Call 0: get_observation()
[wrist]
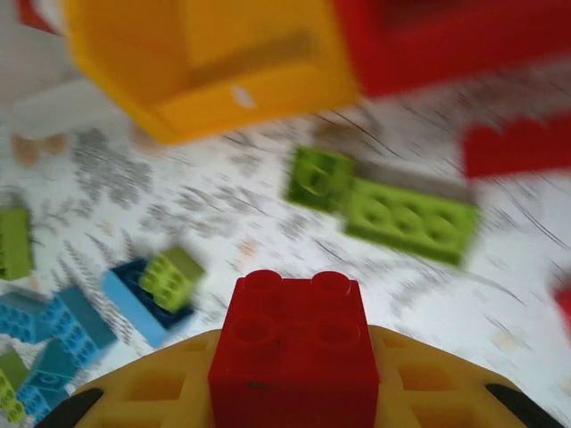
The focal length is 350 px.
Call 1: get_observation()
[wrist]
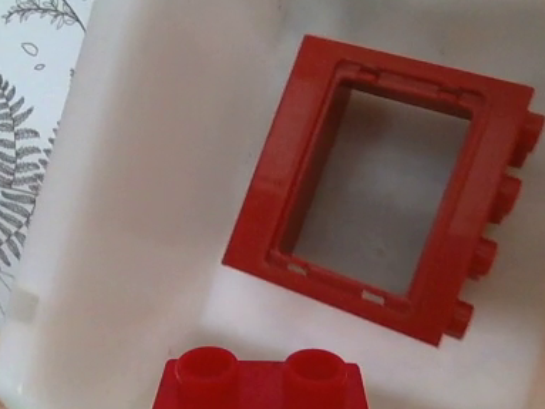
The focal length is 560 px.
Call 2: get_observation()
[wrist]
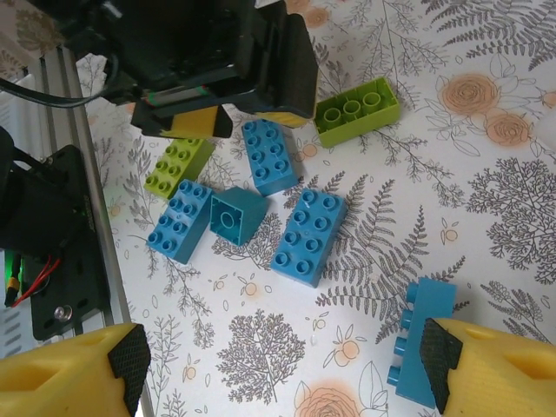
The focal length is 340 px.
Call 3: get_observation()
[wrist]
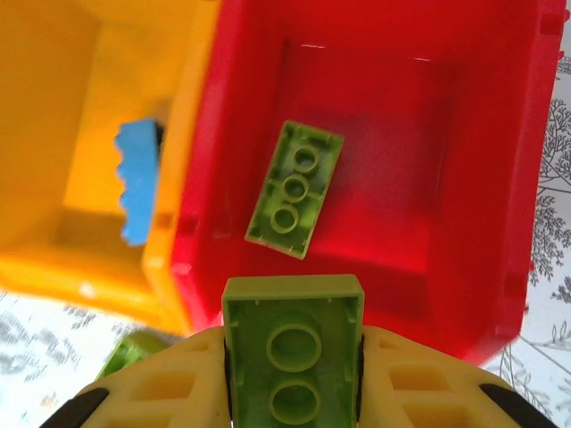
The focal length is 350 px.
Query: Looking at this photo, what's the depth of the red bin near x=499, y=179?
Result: 4.8 inches
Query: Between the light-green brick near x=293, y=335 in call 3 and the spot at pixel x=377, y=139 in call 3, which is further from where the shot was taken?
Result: the spot at pixel x=377, y=139 in call 3
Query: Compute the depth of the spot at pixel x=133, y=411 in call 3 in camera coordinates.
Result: 2.3 inches
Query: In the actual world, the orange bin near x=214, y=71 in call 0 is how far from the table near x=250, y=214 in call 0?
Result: 3.6 inches
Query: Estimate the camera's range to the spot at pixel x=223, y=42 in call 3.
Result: 5.1 inches
